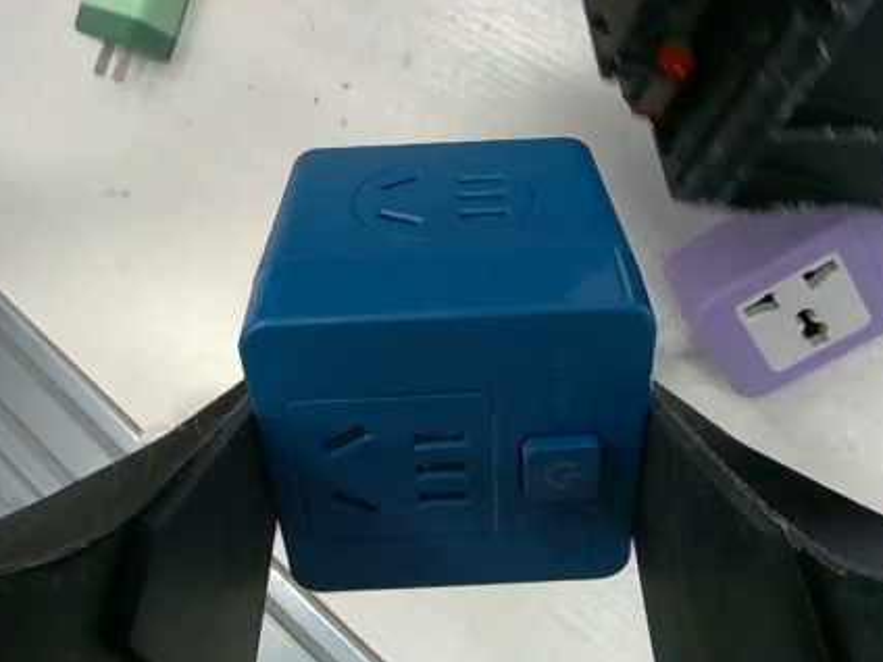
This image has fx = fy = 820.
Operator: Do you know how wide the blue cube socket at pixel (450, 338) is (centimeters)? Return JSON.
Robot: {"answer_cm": 5.7}
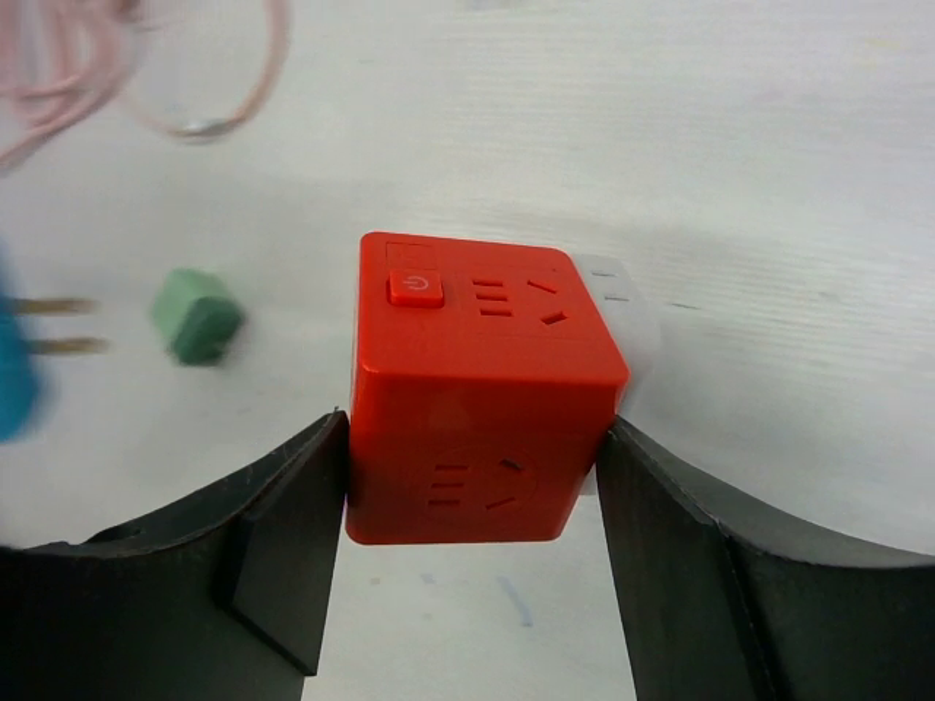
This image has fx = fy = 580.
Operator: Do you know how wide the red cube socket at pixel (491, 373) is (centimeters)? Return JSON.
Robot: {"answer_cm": 5.5}
